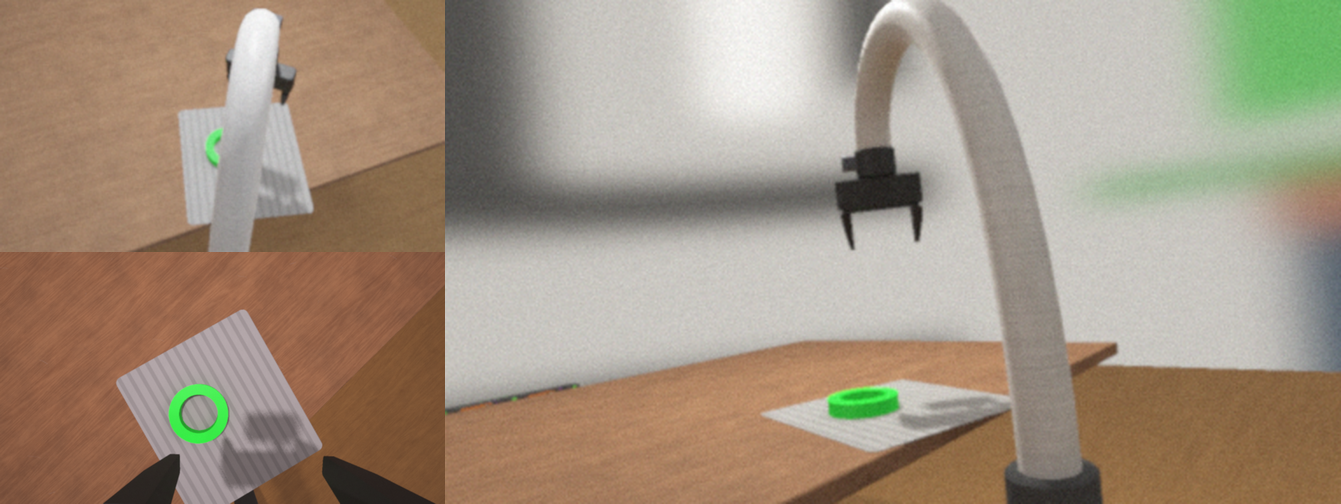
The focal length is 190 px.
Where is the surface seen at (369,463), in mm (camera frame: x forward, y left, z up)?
(1225, -936, -546)

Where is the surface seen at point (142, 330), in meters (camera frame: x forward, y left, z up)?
(0.400, 0.166, 0.099)

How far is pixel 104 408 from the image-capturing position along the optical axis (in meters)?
0.396

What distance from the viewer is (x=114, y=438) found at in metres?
0.396

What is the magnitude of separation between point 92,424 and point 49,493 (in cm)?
16.3

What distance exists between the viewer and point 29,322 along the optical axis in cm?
39.4

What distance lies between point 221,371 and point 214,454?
173 mm

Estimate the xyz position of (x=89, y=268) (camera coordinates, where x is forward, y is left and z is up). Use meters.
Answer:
(0.399, 0.275, 0.227)

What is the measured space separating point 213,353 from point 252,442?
203 mm

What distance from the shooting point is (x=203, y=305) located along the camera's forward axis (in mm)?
405

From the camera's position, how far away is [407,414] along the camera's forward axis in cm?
123.7

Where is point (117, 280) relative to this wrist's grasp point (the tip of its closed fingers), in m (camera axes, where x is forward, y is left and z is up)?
(0.262, 0.238, 0.264)

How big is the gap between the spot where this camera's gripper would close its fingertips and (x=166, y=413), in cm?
29.4

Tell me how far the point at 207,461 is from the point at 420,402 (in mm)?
1552

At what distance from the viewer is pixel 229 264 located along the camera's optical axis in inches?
16.04

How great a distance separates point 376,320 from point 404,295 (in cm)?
8.3

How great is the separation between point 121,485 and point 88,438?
4.69 inches

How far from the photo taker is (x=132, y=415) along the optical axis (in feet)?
1.305

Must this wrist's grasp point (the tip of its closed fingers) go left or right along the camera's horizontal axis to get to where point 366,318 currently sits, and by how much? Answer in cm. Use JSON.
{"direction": "right", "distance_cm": 28.9}

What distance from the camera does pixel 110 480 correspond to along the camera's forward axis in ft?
1.296

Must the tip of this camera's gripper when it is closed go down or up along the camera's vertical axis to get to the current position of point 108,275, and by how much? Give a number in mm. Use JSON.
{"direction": "up", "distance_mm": 275}

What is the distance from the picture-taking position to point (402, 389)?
1237 millimetres
